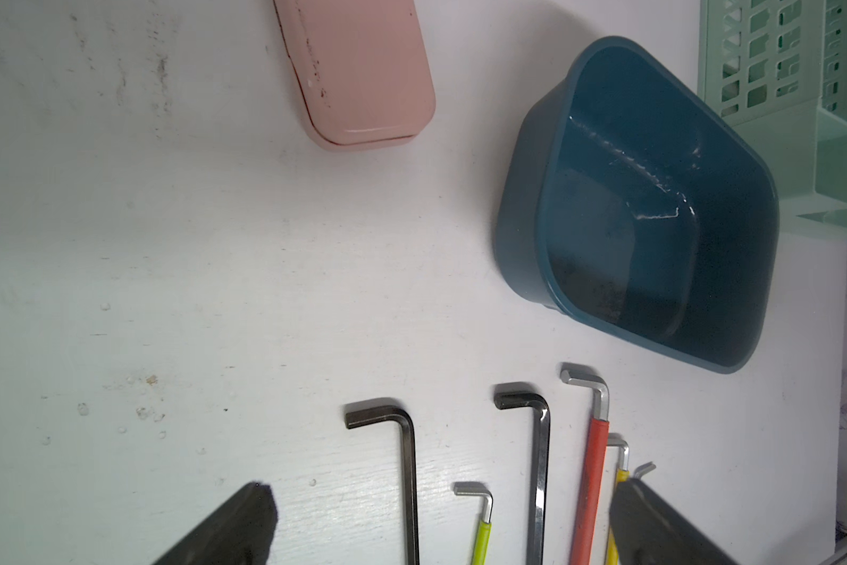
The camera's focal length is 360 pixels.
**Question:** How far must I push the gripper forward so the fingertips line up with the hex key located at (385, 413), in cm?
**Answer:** 10 cm

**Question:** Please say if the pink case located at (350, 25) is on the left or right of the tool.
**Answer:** left

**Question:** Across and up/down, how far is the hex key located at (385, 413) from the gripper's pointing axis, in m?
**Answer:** 0.04 m to the left and 0.07 m down

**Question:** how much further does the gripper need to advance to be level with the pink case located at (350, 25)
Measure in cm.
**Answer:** 16 cm

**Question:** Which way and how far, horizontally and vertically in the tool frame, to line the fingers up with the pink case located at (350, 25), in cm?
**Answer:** 5 cm to the left and 12 cm up

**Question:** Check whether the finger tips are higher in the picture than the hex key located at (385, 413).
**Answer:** no

